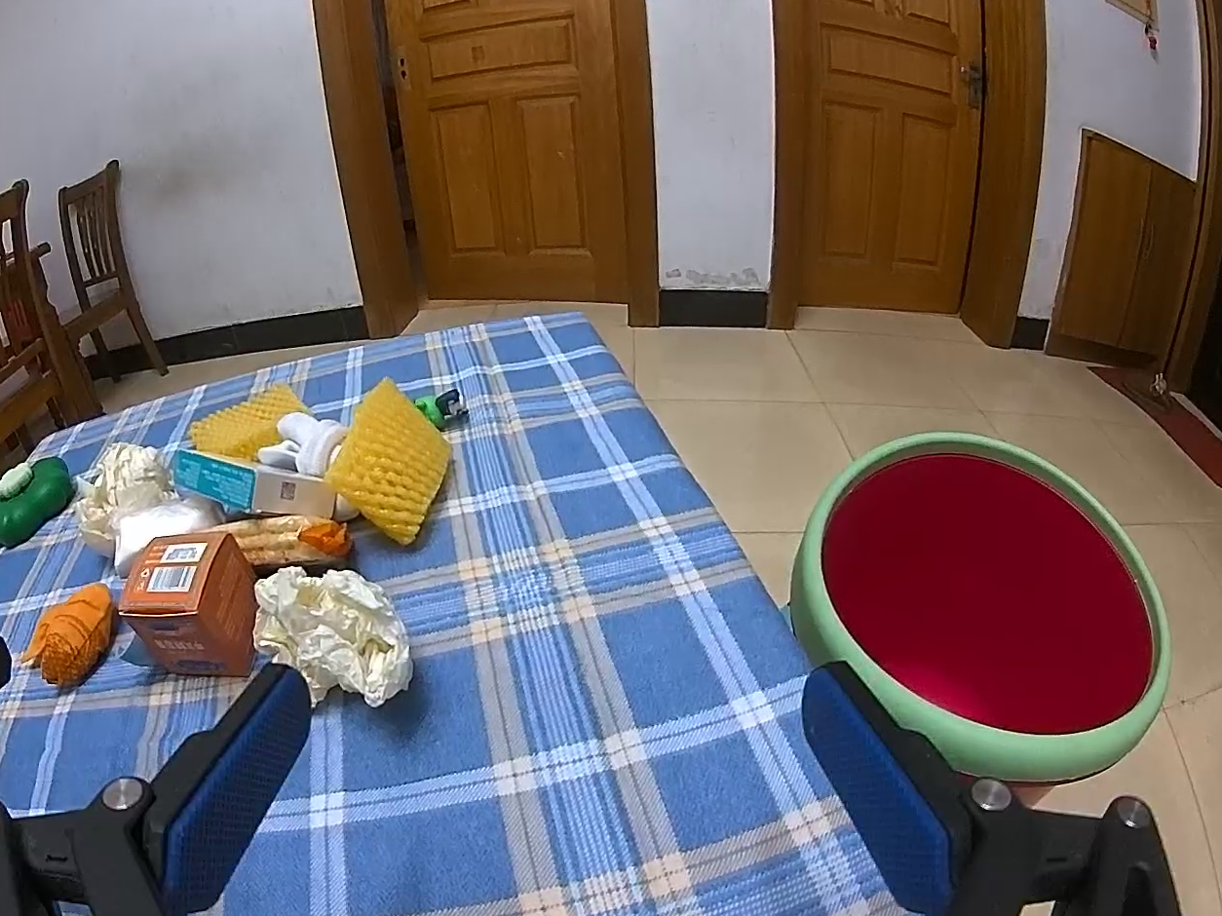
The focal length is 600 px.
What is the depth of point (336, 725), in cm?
20.1
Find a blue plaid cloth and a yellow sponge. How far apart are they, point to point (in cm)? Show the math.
Blue plaid cloth: pixel (587, 856), depth: about 15.7 cm
Yellow sponge: pixel (392, 464), depth: about 27.4 cm
Gap in the image plane: about 15.0 cm
Depth gap = 27.4 - 15.7 = 11.7 cm
Distance = sqrt(gap in the image plane^2 + depth gap^2) = sqrt(15.0^2 + 11.7^2) = 19.0 cm
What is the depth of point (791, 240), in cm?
160.6
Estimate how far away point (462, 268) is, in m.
2.053
